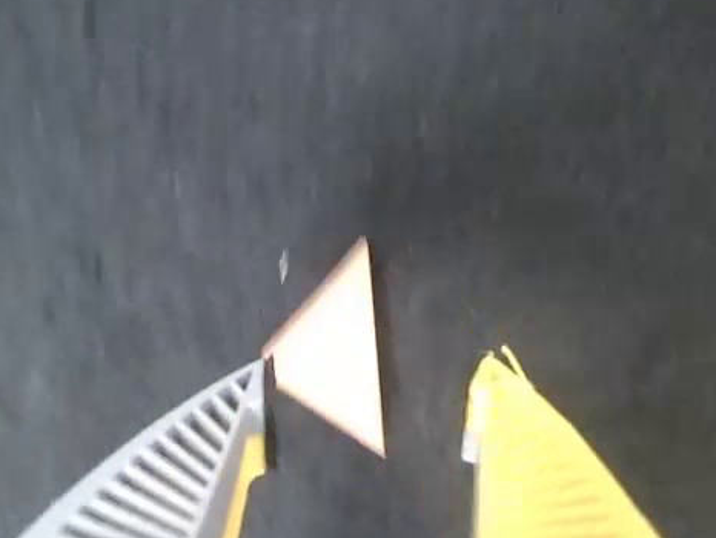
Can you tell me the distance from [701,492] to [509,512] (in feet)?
0.335

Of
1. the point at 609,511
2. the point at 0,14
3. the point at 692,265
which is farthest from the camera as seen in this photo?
the point at 692,265

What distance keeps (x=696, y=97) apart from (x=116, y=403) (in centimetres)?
13.5

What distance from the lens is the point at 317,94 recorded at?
5.28 inches

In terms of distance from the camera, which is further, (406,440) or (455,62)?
(406,440)

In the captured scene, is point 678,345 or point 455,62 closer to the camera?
point 455,62

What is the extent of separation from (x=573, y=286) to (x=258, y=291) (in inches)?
2.60

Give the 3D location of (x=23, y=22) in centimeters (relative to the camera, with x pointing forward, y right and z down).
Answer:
(12.7, -6.2, -4.6)

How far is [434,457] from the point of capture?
0.535ft

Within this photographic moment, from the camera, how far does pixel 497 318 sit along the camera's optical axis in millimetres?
152

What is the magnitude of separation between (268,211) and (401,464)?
0.222 ft

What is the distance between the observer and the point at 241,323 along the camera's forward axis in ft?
0.490

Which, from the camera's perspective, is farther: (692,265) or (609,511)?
(692,265)

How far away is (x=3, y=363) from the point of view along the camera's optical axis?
0.150 metres

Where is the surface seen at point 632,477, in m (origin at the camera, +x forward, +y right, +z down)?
(0.168, 0.063, 0.048)

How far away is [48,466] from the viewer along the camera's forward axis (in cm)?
15.9

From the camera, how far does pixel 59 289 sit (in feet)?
0.474

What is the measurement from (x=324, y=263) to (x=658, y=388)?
0.079 metres

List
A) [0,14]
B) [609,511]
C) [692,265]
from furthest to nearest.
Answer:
[692,265], [0,14], [609,511]

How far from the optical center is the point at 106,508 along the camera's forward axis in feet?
0.291

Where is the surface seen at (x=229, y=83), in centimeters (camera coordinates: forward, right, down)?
(13.3, -2.5, -3.5)

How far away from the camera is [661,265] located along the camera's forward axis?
15.0cm
